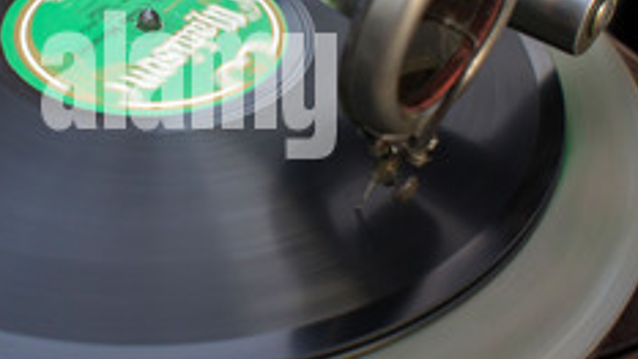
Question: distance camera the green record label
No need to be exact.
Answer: 370mm

